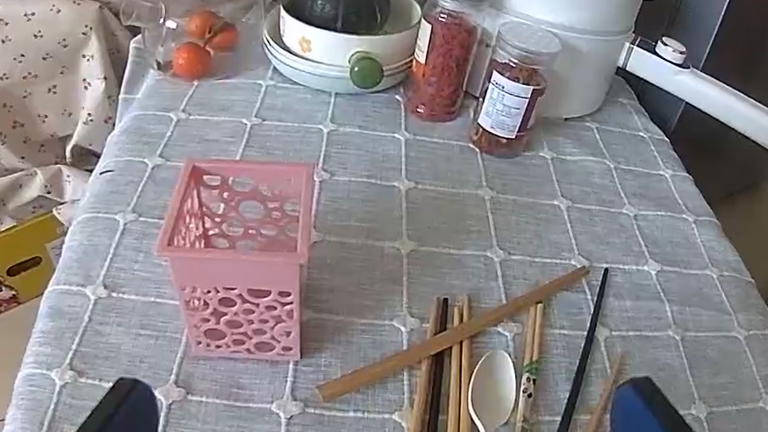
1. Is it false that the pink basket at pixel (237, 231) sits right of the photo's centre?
Yes.
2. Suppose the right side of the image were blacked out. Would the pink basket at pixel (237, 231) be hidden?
No.
